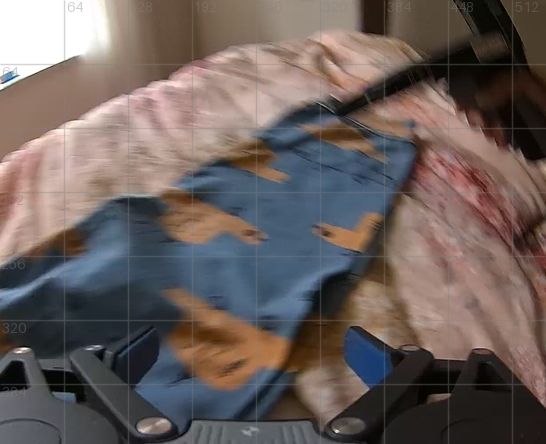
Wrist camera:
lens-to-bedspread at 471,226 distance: 20.8 cm.
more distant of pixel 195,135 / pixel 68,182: Pixel 195,135.
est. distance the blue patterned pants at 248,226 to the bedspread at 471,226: 15.9 cm.
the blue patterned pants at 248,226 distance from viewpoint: 19.5 cm.
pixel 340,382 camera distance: 12.3 cm.
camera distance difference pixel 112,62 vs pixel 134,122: 85.7 cm.
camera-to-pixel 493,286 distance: 17.5 cm.
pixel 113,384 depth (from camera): 6.9 cm.
